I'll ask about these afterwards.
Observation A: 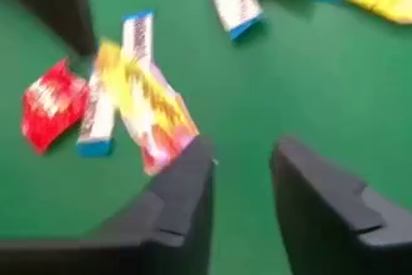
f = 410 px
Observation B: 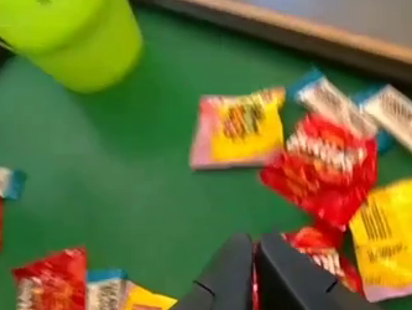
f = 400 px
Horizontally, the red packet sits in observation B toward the right.
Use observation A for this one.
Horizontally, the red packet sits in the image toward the left.
